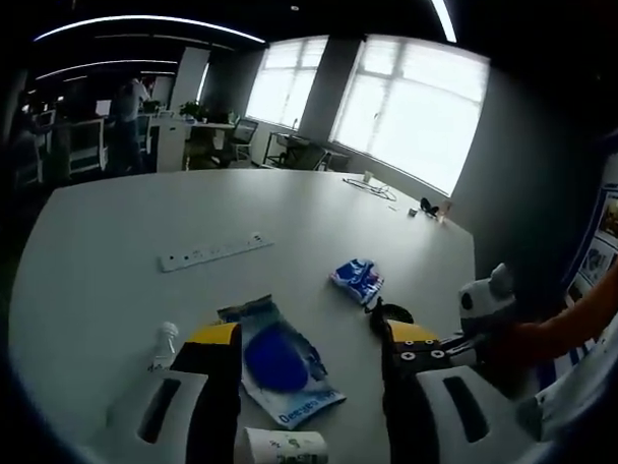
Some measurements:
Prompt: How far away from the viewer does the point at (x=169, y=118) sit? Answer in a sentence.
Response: From where the picture was taken, the point at (x=169, y=118) is about 2.73 metres away.

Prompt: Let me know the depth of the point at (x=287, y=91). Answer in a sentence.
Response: The image puts the point at (x=287, y=91) at a depth of 3.19 metres.

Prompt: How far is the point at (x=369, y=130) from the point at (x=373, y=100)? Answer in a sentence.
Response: As the crow flies, the point at (x=369, y=130) to the point at (x=373, y=100) is 0.43 metres.

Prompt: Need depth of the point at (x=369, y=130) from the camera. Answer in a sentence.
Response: The range from the camera to the point at (x=369, y=130) is 2.42 metres.

